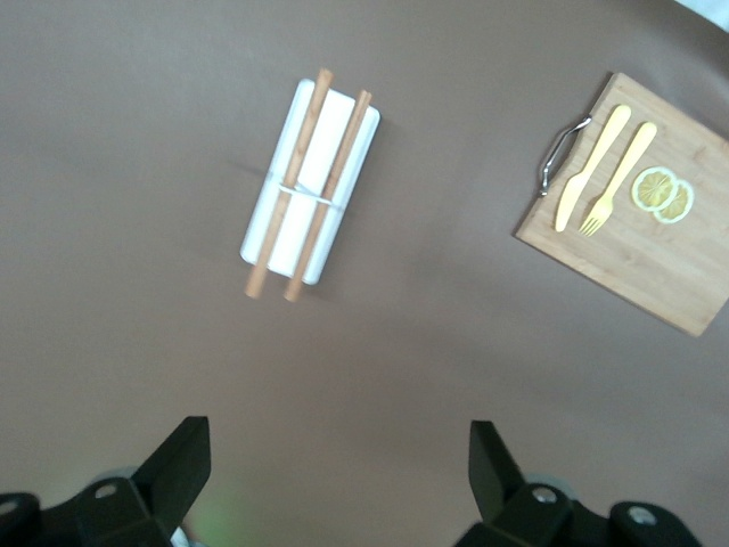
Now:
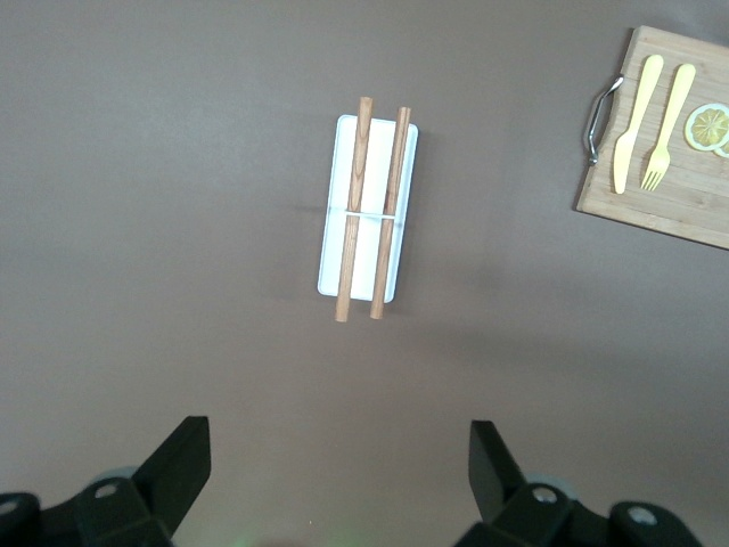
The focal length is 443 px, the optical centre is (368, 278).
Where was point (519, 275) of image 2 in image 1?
[446, 286]
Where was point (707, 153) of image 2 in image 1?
[646, 213]
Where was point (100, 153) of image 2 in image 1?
[23, 45]
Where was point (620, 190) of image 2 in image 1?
[559, 228]
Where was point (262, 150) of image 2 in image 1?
[212, 94]
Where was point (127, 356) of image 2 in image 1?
[18, 276]
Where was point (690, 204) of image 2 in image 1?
[619, 257]
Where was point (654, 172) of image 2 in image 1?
[595, 219]
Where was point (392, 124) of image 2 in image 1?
[352, 105]
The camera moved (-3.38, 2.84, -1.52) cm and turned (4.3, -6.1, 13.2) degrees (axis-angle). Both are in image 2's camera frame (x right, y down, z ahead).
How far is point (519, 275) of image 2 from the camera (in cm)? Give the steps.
Match in image 1: (446, 286)
Lens distortion: small
Corrected for the turn = (446, 286) rotated by (-4.3, 6.1, -13.2) degrees = (499, 296)
Shift in y = 296 − 275 = 21 px
Pixels from centre = 296 − 278 = 18 px
Depth = (focal length × move down − pixels from centre × move ahead) ÷ shift = (443 × 2.84 − 18 × (-1.52)) ÷ 21 = (1258.12 − (-27.36)) ÷ 21 = 1285.48 ÷ 21 = 61.2 cm
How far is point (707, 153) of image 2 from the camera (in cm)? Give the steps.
Match in image 1: (646, 213)
Lens distortion: small
Corrected for the turn = (646, 213) rotated by (-4.3, 6.1, -13.2) degrees = (691, 172)
Shift in y = 172 − 153 = 19 px
Pixels from centre = 172 − 278 = -106 px
Depth = (focal length × move down − pixels from centre × move ahead) ÷ shift = (443 × 2.84 − (-106) × (-1.52)) ÷ 19 = (1258.12 − 161.12) ÷ 19 = 1097 ÷ 19 = 57.7 cm
